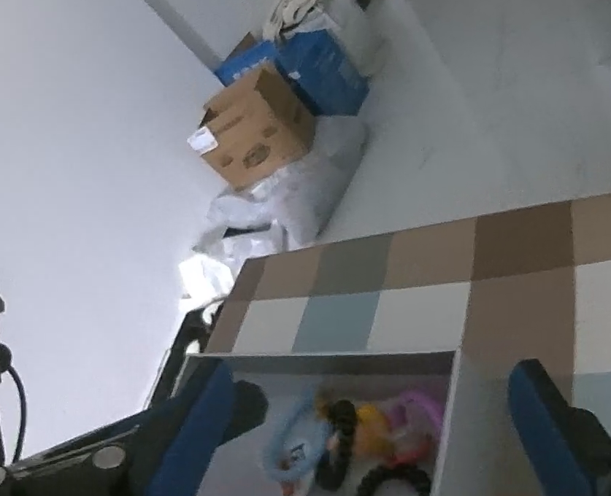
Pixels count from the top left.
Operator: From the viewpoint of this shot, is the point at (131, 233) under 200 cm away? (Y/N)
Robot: Y
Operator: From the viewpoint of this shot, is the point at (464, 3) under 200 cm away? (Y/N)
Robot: Y
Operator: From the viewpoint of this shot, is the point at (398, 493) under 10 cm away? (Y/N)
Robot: N
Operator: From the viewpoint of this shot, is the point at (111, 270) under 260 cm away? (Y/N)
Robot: Y
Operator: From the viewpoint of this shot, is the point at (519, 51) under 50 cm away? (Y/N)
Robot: N
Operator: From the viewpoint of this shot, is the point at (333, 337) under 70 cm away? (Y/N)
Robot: Y
